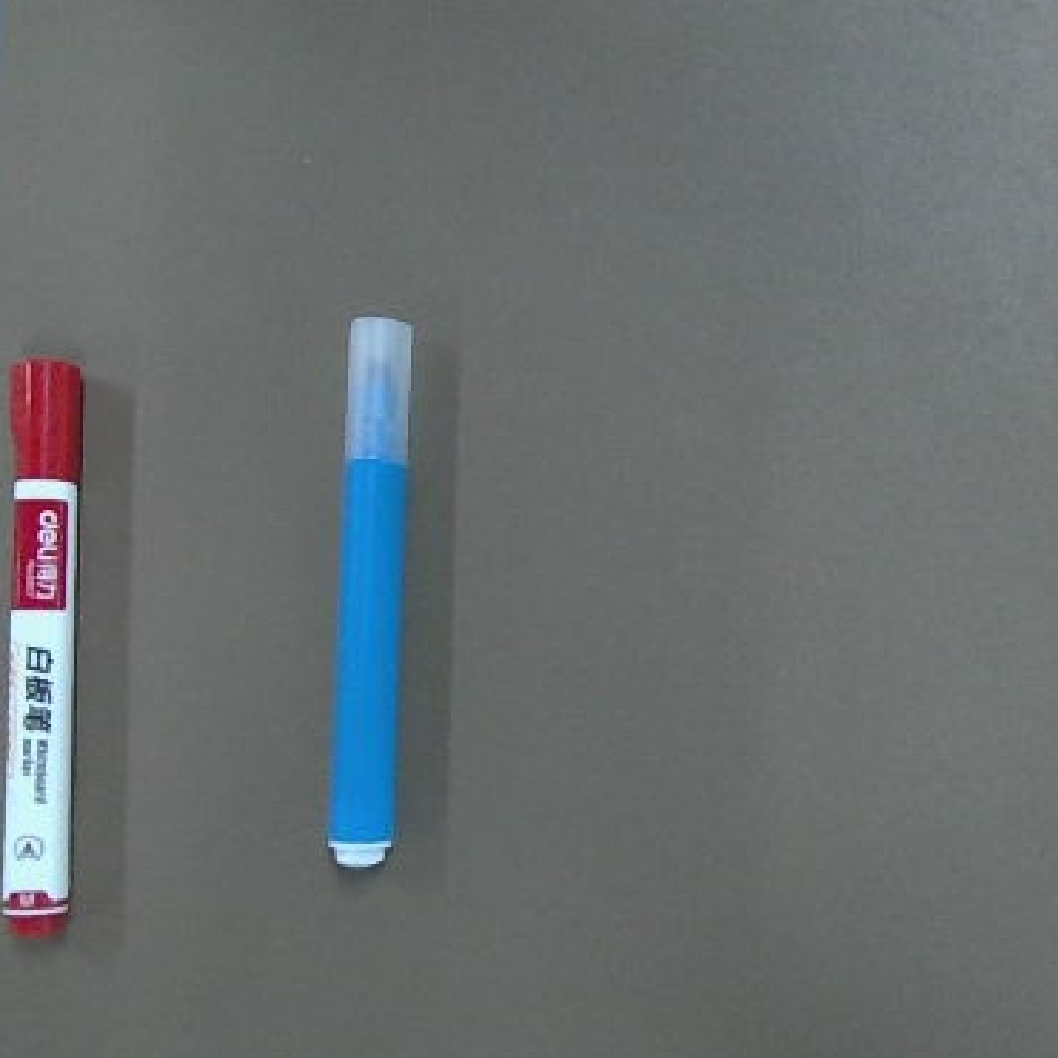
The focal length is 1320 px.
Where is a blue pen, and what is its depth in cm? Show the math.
Position in the image: (369, 597)
Edges: (361, 868), (380, 318)
Size in pixels = √((380 - 361)² + (868 - 318)²) = 550 px
Real size ≈ 13.4 cm
Depth = focal length · real size / size in pixels = 1320 · 13.4 / 550 = 32.2 cm
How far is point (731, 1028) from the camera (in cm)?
31.2
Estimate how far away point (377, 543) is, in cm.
32.0
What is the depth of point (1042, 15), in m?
0.318
